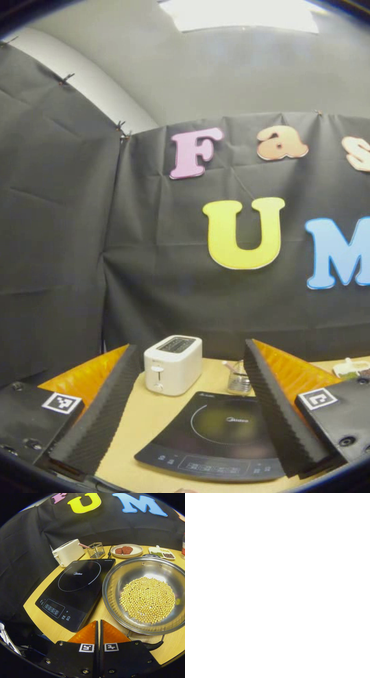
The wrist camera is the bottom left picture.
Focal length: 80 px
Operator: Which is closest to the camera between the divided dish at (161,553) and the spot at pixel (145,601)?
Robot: spot at pixel (145,601)
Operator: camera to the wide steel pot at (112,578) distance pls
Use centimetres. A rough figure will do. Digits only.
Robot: 24
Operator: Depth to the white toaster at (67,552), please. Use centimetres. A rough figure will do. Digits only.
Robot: 49
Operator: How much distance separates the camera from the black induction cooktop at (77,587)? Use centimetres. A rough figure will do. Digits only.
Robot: 28
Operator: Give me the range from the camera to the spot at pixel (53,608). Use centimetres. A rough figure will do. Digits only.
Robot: 24
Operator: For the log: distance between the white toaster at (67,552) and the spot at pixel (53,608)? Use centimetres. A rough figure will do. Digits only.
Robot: 42
